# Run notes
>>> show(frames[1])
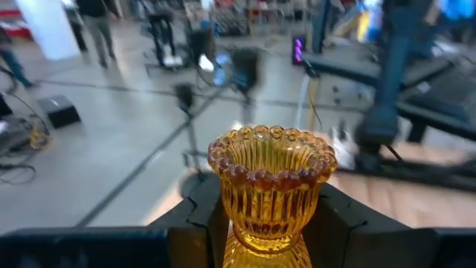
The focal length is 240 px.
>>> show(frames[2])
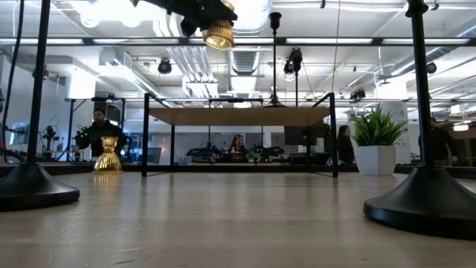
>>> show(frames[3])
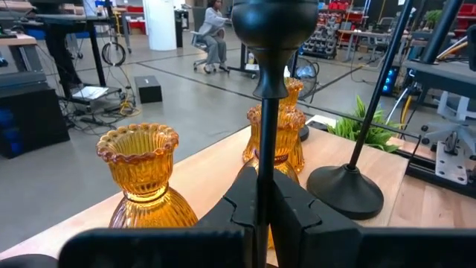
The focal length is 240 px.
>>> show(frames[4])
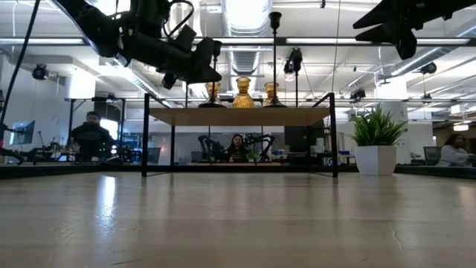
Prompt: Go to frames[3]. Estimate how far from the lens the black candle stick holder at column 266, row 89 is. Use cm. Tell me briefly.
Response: Close to 8.0 cm.

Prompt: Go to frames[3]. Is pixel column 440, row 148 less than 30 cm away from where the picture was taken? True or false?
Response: False.

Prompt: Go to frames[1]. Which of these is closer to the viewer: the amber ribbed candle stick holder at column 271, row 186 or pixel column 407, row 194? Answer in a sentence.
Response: The amber ribbed candle stick holder at column 271, row 186 is nearer the lens.

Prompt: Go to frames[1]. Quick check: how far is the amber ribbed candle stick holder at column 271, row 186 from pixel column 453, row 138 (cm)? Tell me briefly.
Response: 86.2 cm or so.

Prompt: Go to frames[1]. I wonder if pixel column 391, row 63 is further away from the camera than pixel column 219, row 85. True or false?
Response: False.

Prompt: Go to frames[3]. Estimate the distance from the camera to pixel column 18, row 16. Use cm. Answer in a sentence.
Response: I'd estimate 228.1 cm.

